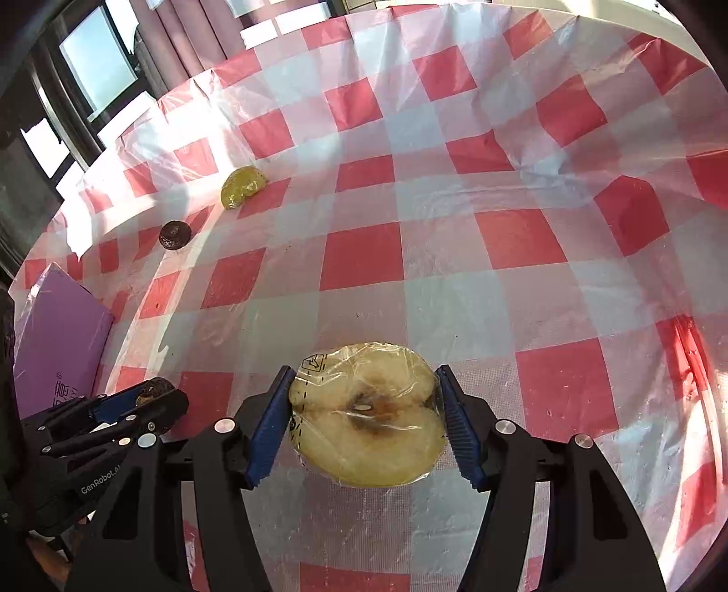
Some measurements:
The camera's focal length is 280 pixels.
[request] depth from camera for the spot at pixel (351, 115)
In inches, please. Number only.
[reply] 10.6
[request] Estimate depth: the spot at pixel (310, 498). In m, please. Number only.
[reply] 0.115
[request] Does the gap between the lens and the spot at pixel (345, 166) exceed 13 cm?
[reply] yes
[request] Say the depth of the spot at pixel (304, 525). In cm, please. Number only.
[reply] 10.7
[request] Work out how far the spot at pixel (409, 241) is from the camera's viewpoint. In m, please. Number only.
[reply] 0.189
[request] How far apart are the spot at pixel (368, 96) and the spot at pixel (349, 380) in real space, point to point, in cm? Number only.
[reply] 29.9
